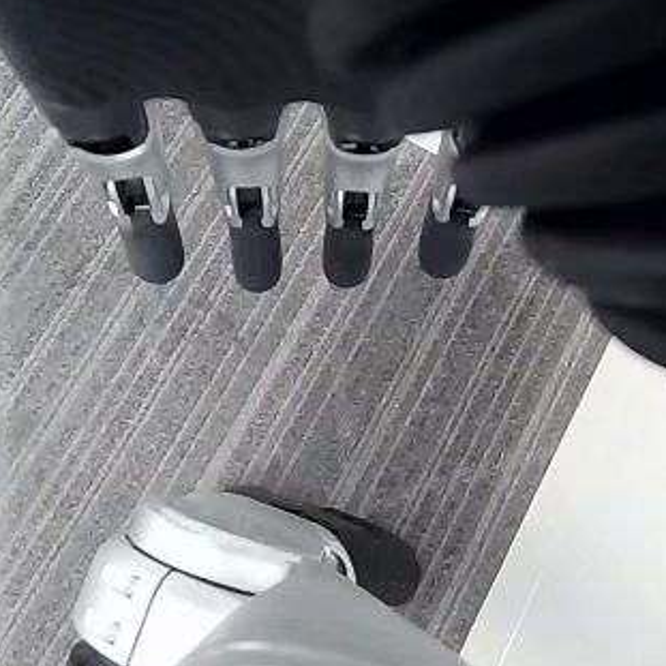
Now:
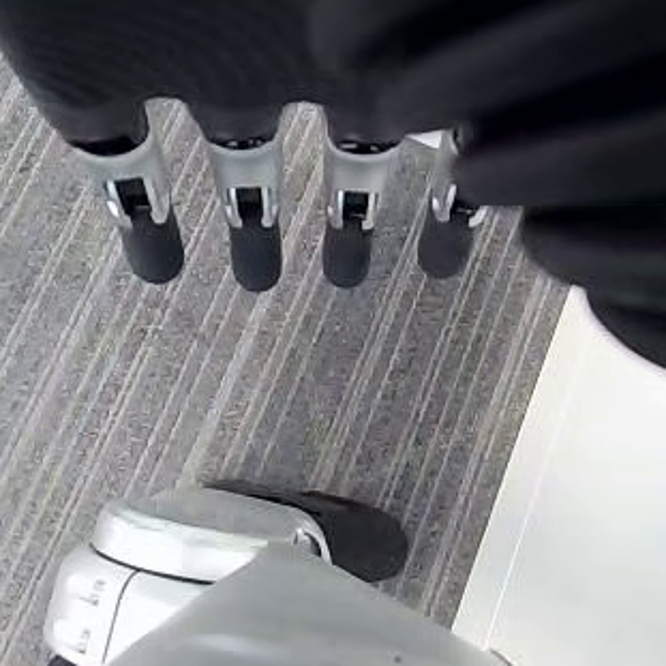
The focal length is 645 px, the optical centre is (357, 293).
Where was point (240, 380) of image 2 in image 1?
[273, 388]
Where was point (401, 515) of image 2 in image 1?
[417, 543]
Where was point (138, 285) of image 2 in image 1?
[184, 283]
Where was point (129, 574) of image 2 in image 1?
[164, 573]
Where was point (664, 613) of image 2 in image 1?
out of view
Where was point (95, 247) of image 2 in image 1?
hidden
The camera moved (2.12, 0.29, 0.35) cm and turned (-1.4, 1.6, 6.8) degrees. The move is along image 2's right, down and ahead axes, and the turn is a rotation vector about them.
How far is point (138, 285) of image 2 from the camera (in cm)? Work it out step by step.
Match in image 1: (184, 283)
Lens distortion: small
Corrected for the turn = (184, 283) rotated by (1.4, -1.6, -6.8) degrees = (164, 289)
Disparity in x = 164 − 138 = 26 px
Pixels from centre = 164 − 357 = -193 px
Depth = (focal length × move right − pixels from centre × move ahead) ÷ disparity = (645 × 2.12 − (-193) × 0.35) ÷ 26 = (1367.4 − (-67.55)) ÷ 26 = 1434.95 ÷ 26 = 55.2 cm
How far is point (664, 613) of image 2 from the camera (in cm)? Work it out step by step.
Match in image 1: out of view, so can't triangulate
Estimated depth ≈ 36.9 cm
